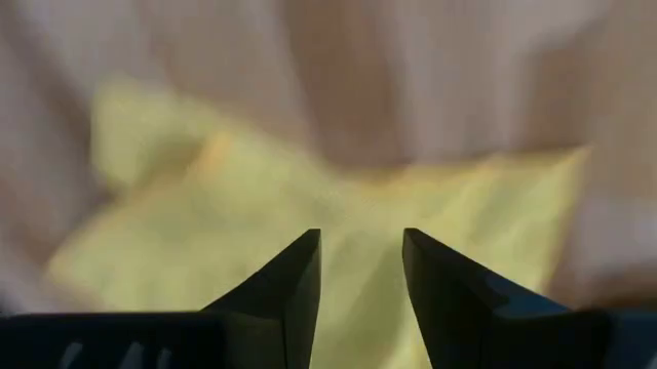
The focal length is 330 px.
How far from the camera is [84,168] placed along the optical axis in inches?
5.69

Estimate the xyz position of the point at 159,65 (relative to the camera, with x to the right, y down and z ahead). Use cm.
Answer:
(-6.8, -4.8, 13.1)

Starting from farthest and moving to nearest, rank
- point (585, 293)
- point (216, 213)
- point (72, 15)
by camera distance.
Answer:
1. point (585, 293)
2. point (216, 213)
3. point (72, 15)

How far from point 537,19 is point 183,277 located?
20.7cm

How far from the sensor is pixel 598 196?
0.606ft

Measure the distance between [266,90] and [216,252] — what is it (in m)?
0.09

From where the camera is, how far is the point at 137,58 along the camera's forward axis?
0.13 metres

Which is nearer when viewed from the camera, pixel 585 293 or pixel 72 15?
pixel 72 15

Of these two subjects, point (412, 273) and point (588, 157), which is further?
point (588, 157)

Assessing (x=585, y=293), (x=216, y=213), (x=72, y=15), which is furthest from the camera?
(x=585, y=293)

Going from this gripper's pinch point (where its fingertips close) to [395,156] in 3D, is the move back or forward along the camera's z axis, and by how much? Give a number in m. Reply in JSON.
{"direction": "forward", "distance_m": 0.049}

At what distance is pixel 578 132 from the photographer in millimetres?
165

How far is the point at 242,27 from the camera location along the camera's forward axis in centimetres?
12.9

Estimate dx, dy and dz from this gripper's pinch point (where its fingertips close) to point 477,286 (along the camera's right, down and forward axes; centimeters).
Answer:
(1.9, 0.2, -4.3)

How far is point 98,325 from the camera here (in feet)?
0.11

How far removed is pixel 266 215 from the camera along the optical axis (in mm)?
164

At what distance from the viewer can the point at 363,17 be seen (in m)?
0.13

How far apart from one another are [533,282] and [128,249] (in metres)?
0.22

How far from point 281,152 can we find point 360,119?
0.127 ft

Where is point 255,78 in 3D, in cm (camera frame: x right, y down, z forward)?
(-3.1, -4.5, 13.7)

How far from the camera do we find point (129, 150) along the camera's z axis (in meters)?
0.14

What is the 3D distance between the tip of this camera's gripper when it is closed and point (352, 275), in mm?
84

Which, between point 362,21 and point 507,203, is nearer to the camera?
point 362,21

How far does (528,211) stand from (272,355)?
0.17m

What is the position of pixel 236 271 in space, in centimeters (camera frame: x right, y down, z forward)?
(-4.9, 4.5, 17.3)

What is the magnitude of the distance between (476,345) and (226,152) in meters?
0.12

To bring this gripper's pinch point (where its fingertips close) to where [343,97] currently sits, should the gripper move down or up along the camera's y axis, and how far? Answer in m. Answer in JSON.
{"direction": "up", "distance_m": 0.057}
